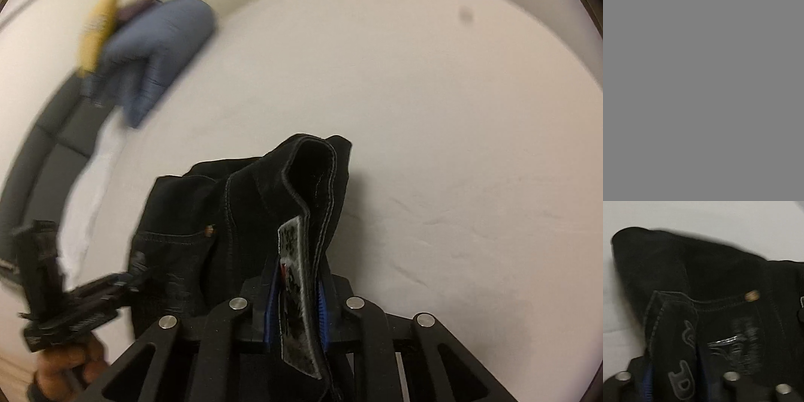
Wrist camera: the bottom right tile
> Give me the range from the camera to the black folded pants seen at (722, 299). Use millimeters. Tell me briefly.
Along the camera's viewing axis, the black folded pants seen at (722, 299) is 158 mm out.
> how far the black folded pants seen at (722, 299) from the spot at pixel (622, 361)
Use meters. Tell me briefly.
Straight-line distance, the black folded pants seen at (722, 299) to the spot at pixel (622, 361): 0.102 m.
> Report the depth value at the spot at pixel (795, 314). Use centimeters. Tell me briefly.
The spot at pixel (795, 314) is at a depth of 19.7 cm.
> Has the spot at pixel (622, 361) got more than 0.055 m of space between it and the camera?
yes
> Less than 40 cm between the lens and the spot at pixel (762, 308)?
yes
